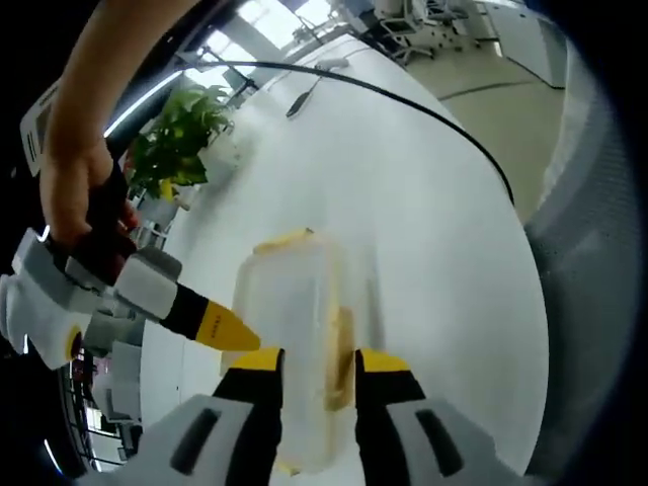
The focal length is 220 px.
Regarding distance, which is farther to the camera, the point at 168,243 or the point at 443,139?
the point at 168,243

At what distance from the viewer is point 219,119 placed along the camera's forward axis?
475 mm

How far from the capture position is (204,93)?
0.38 metres

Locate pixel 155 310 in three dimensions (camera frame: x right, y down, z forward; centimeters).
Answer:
(-8.6, 3.1, 8.5)

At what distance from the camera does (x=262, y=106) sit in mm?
791

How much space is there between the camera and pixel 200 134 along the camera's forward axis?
438 millimetres

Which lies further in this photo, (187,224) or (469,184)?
(187,224)

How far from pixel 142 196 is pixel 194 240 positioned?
15.642 ft

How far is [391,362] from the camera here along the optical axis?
9.0 centimetres

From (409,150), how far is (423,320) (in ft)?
0.64

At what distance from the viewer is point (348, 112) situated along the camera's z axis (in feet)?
1.10

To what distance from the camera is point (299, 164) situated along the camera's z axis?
0.35m

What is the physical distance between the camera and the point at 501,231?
133 mm

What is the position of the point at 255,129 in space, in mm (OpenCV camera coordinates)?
(-230, -438, 652)

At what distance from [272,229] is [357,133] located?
0.660ft

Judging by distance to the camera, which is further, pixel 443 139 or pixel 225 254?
pixel 225 254

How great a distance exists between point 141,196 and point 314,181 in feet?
17.09

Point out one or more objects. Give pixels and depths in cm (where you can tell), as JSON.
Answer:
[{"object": "green plant", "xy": [176, 143], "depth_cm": 38.8}, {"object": "clear plastic food container", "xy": [291, 334]}, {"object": "yellow latch", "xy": [284, 241], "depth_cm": 17.9}, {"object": "black cable", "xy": [408, 103]}]
